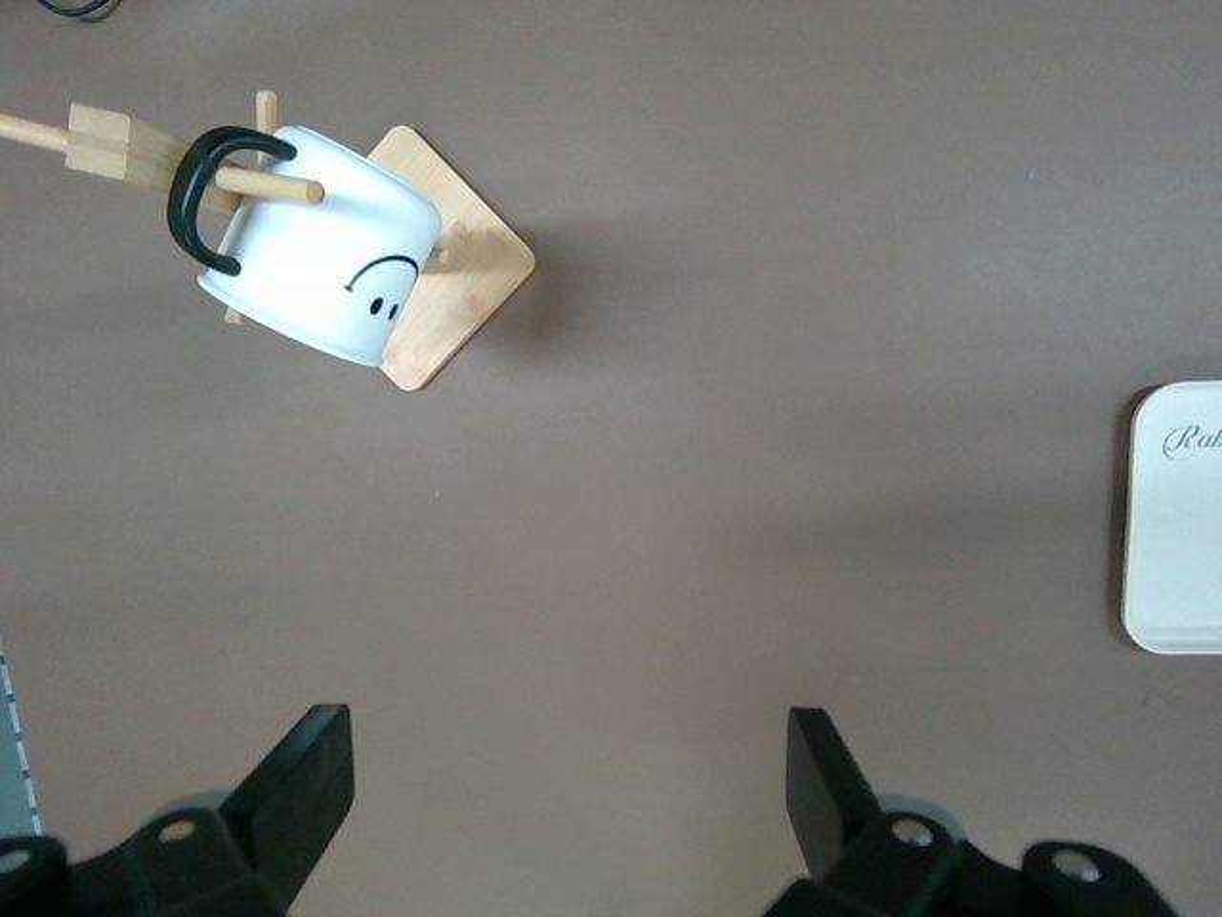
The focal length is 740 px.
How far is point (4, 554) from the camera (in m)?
0.70
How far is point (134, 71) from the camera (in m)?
0.63
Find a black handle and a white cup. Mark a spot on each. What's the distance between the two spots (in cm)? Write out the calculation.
Black handle: at (222, 142), depth ≈ 30.1 cm
White cup: at (325, 272), depth ≈ 33.1 cm
Gap across the image ≈ 5.5 cm
Depth gap = 33.1 − 30.1 = 3.0 cm
Distance = √(gap across the image² + depth gap²) = √(5.5² + 3.0²) = 6.3 cm
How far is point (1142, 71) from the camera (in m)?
0.55
